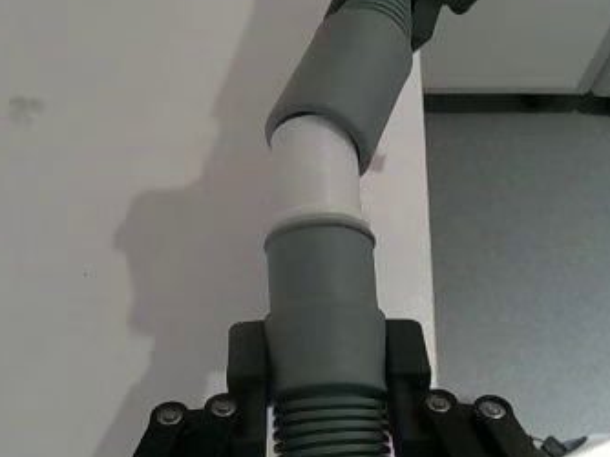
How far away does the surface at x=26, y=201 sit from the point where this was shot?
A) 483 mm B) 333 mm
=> B
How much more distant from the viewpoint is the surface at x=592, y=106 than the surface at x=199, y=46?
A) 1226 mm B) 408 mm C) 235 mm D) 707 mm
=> D
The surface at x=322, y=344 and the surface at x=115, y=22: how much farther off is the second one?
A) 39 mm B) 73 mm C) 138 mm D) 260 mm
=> D
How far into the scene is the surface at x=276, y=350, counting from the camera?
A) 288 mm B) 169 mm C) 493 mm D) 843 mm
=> B
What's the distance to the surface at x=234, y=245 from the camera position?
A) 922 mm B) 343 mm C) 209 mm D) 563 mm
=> B
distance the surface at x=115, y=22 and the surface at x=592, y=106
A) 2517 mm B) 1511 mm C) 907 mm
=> C
